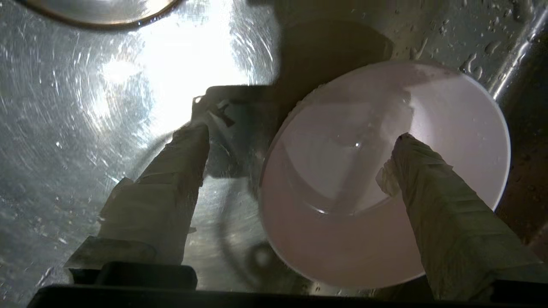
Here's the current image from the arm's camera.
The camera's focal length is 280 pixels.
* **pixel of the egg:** Not visible.
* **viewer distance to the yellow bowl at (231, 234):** Not in the image.
